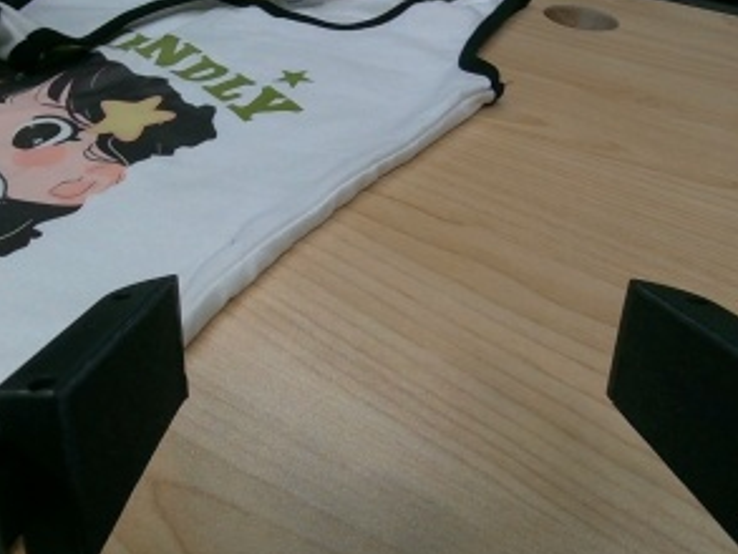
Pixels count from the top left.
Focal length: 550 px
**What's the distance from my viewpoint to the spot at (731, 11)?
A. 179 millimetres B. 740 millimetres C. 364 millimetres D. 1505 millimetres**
D. 1505 millimetres

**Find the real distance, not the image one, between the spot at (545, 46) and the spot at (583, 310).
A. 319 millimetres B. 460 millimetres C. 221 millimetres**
C. 221 millimetres

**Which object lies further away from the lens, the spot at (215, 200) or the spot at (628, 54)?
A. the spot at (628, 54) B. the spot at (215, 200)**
A. the spot at (628, 54)

